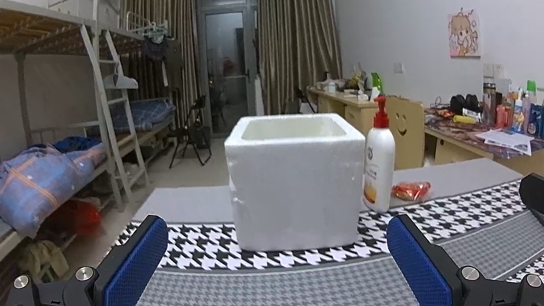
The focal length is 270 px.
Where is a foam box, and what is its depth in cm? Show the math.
Location: (295, 168)
Endpoints: (230, 185), (361, 179)
Size in the image = √((361 - 230)² + (185 - 179)²) = 131 px
True size ≈ 16.5 cm
Depth = focal length × true size / size in the image = 270 × 16.5 / 131 = 34.0 cm
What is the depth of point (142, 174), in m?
2.01
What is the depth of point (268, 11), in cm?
355.5
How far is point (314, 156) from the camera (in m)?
0.31
